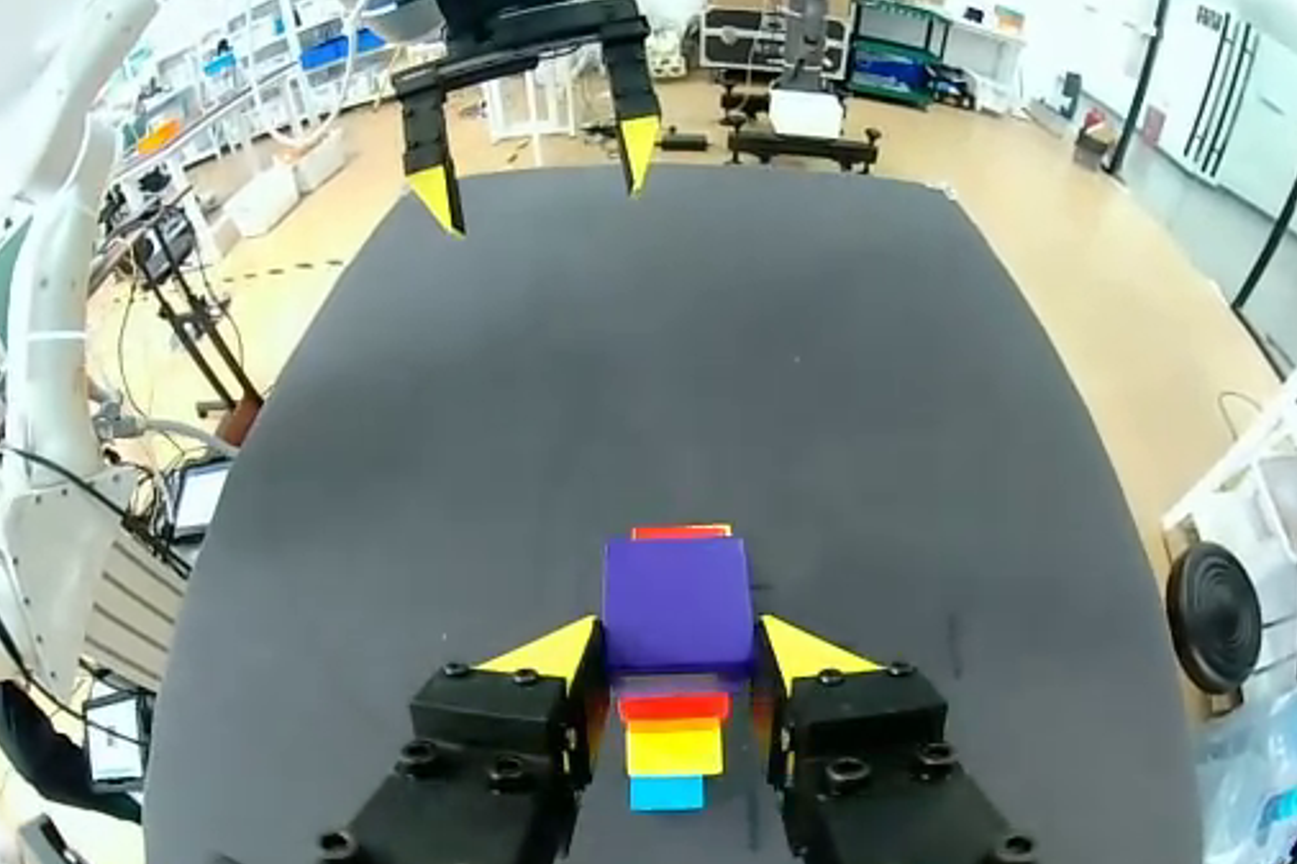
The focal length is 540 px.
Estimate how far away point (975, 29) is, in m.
2.890
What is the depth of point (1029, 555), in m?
0.286
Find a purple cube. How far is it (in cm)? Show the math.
Pixel: (675, 603)
Edges: (603, 600), (752, 603)
Size in the image = √((752 − 603)² + (603 − 600)²) = 149 px
Actual size ≈ 2.9 cm
Depth = focal length × actual size / size in the image = 540 × 2.9 / 149 = 10.5 cm
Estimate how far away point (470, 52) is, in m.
0.210
